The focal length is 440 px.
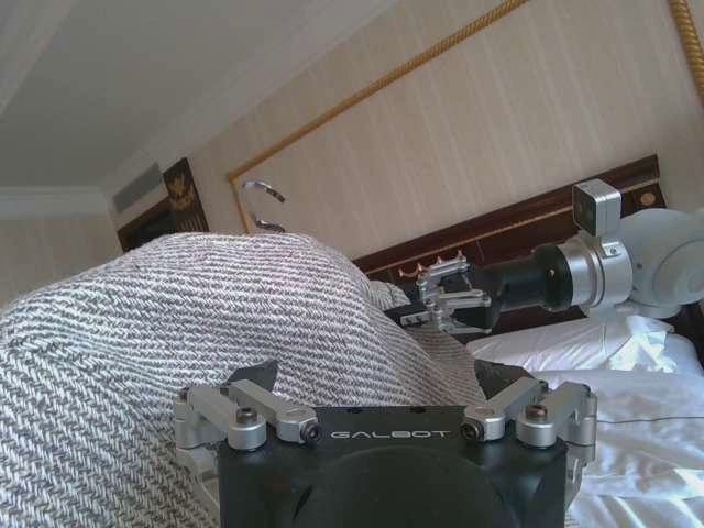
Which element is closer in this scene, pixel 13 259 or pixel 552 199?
pixel 552 199

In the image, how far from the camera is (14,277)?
10.122 ft

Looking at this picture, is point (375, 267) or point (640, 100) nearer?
point (640, 100)

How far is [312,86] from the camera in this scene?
236.5 cm

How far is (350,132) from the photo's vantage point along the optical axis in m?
2.29

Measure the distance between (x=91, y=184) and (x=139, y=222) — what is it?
58.4 centimetres

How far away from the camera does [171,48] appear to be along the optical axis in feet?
7.27

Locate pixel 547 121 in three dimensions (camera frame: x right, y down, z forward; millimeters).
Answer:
(791, -610, 1765)

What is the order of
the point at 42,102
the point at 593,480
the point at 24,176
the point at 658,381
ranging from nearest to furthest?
the point at 593,480, the point at 658,381, the point at 42,102, the point at 24,176

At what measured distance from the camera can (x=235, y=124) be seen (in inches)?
107.72

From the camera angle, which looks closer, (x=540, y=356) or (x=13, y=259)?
(x=540, y=356)

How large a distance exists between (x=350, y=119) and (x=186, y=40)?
920mm

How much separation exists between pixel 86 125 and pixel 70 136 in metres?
0.17

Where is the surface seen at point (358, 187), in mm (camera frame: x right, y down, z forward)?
(20, -442, 2315)

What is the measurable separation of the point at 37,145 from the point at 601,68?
3.15 metres

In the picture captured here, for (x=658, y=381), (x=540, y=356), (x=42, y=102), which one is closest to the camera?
(x=658, y=381)

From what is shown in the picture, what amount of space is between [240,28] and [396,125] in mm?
978

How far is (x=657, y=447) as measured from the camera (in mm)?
799

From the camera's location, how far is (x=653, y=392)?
3.257 feet

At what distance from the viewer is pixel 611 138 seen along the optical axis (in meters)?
1.65

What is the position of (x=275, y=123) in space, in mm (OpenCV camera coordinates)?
(-465, -866, 2552)

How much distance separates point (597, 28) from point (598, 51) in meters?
0.08

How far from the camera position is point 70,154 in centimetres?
299.1
